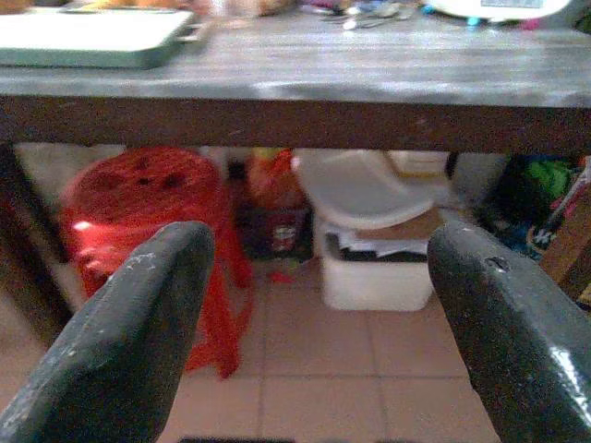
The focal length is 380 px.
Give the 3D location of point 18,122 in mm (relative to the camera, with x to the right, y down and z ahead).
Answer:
(-333, -118, 440)

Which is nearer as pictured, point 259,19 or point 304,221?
point 259,19

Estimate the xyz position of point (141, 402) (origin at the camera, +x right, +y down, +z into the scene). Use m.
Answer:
(-0.027, 0.030, 0.063)

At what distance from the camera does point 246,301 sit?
40.37 inches

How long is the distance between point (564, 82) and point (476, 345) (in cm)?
50.6

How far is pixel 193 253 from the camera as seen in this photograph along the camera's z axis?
0.281ft

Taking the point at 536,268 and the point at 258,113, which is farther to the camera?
the point at 258,113

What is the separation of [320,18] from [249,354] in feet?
2.481

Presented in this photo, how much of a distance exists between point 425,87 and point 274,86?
0.165 metres

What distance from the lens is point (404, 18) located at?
0.725m

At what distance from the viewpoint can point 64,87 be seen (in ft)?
1.316

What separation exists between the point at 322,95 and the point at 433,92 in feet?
0.399

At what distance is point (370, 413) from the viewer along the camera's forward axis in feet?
2.739

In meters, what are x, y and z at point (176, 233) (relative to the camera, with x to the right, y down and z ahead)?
(-0.028, 0.003, 0.086)

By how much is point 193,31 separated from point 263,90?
23.5cm

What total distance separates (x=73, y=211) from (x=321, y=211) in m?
0.525

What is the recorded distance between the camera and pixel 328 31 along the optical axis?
0.614 metres

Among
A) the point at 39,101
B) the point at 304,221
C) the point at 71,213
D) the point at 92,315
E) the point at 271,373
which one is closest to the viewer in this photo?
the point at 92,315

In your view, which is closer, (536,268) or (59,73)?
(536,268)

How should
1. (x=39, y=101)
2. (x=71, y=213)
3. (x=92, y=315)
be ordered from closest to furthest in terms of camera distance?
1. (x=92, y=315)
2. (x=39, y=101)
3. (x=71, y=213)

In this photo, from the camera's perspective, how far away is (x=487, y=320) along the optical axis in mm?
71

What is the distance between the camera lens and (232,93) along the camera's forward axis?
40.9 centimetres

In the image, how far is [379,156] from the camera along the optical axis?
1.103 metres
